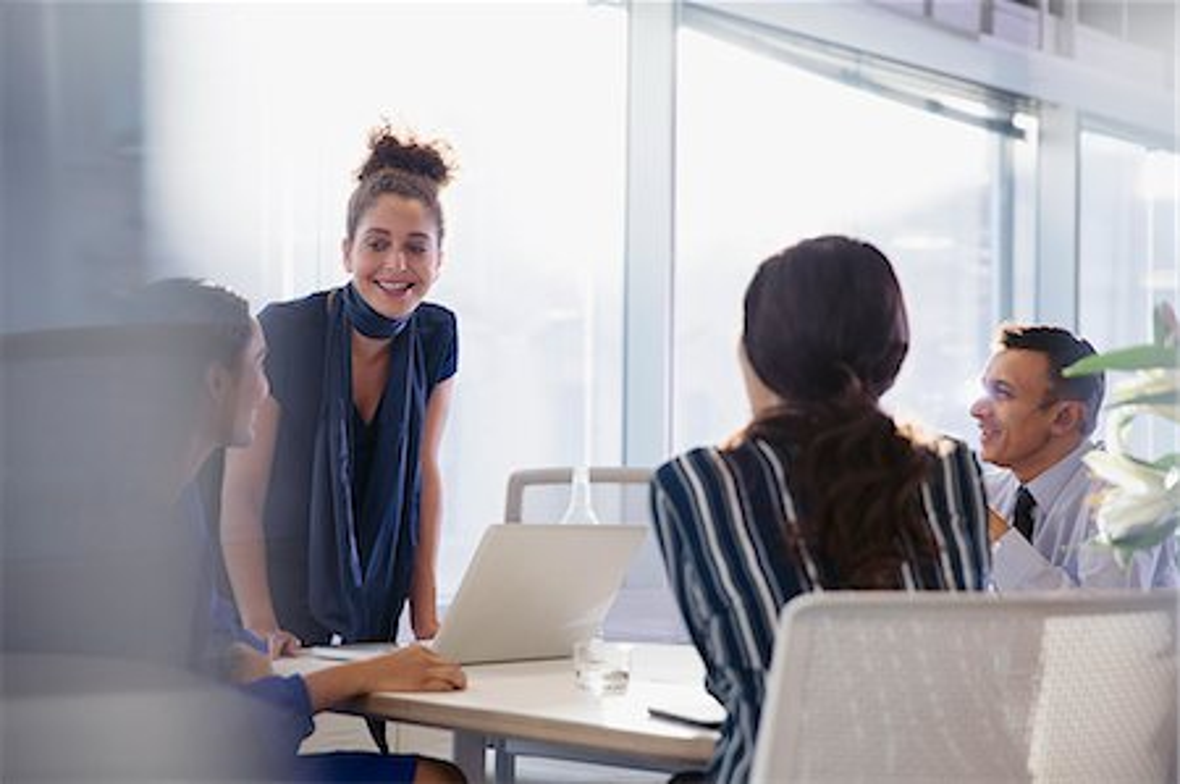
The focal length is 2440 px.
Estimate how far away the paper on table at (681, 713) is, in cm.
296.2
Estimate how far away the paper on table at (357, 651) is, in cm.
350.0
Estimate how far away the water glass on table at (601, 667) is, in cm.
314.9
